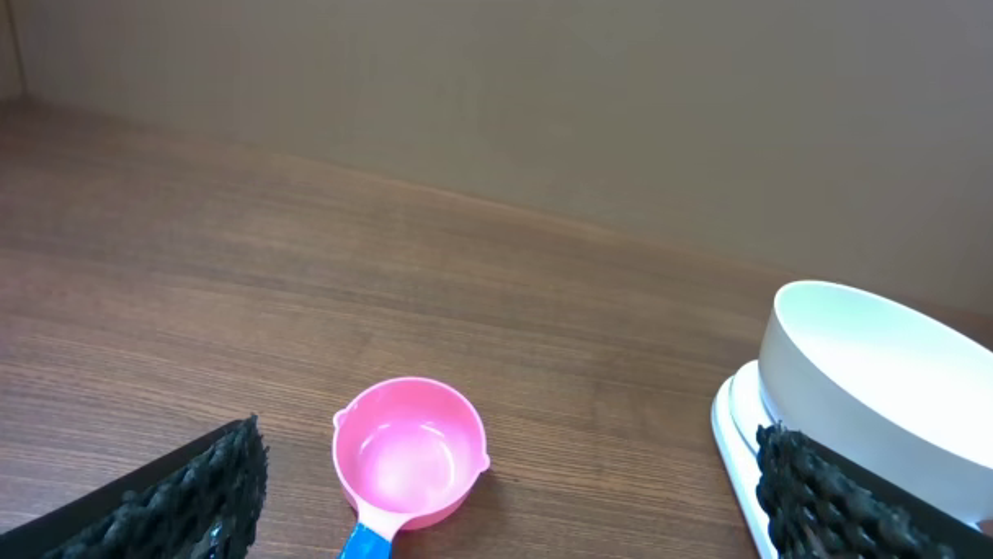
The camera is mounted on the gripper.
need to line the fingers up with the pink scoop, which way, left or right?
left

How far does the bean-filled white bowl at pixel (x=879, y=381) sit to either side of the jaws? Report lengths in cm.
right: 25.9

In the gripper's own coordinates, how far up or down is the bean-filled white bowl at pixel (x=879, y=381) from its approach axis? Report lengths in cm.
down: 17.1

